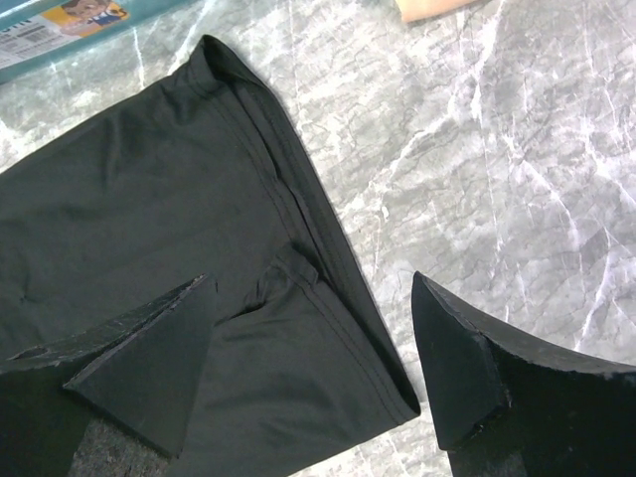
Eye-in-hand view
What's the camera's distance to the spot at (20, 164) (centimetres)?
31.2
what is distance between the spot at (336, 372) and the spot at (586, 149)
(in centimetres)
21.7
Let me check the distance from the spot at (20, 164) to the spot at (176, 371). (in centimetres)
30.2
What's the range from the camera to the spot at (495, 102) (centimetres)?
25.2
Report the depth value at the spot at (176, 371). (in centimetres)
11.1
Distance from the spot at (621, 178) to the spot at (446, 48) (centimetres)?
13.7
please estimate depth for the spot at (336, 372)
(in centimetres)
26.8
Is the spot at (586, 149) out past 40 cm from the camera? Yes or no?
No
